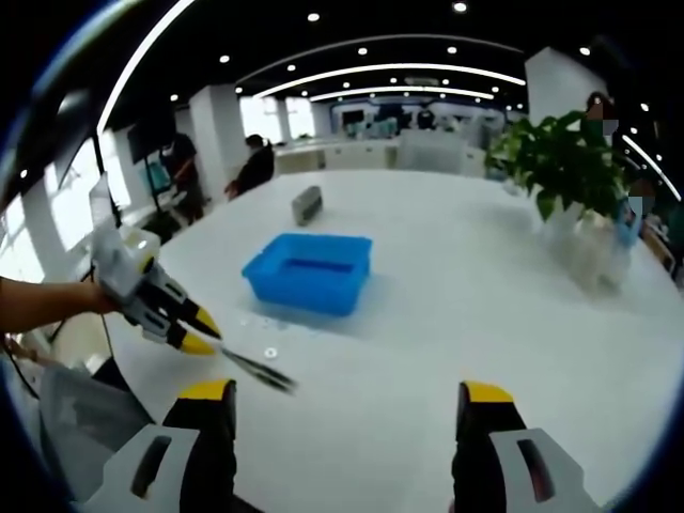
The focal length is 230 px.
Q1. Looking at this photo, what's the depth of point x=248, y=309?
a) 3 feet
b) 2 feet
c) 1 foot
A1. c

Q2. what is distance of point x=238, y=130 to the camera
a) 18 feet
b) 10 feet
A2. b

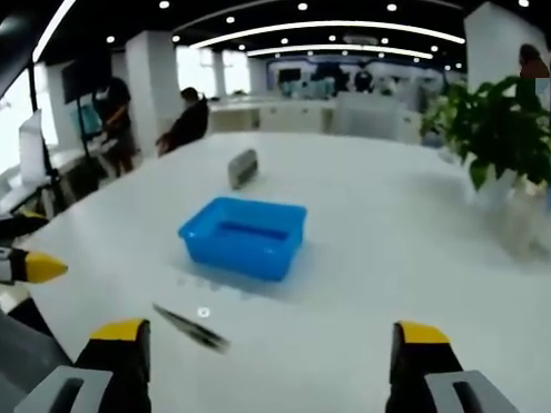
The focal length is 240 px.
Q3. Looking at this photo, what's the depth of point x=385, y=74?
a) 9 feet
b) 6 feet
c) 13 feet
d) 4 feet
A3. c

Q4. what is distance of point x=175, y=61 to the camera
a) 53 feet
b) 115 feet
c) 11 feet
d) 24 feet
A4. c

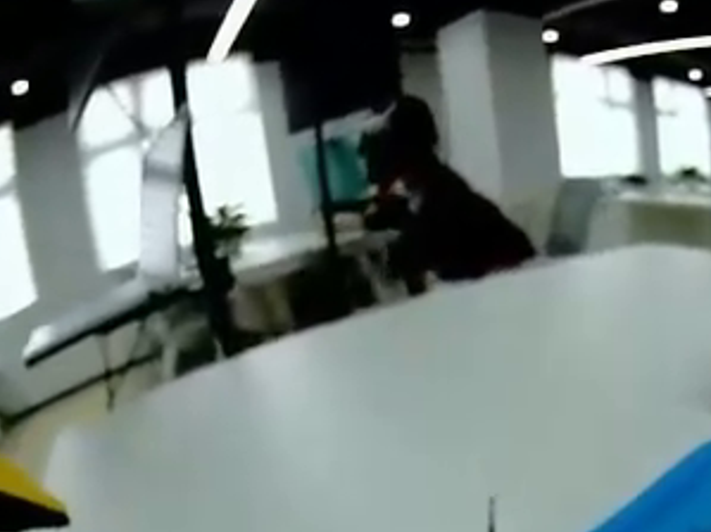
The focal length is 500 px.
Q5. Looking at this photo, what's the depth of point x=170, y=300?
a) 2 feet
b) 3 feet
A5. a

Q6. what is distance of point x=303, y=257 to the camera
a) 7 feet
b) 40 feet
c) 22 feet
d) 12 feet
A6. a

